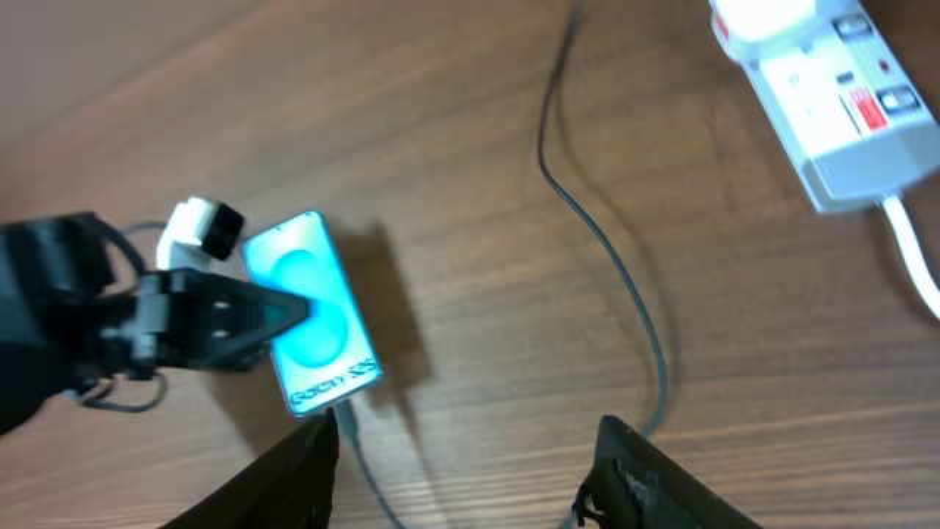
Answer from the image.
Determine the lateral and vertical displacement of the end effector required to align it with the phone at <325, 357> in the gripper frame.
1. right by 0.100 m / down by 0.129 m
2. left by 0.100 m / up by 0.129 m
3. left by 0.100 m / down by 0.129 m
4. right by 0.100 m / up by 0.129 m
3
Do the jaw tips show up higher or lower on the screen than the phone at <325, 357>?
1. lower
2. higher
1
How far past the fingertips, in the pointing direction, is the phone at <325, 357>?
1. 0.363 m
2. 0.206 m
2
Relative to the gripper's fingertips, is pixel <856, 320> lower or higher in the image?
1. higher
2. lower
1
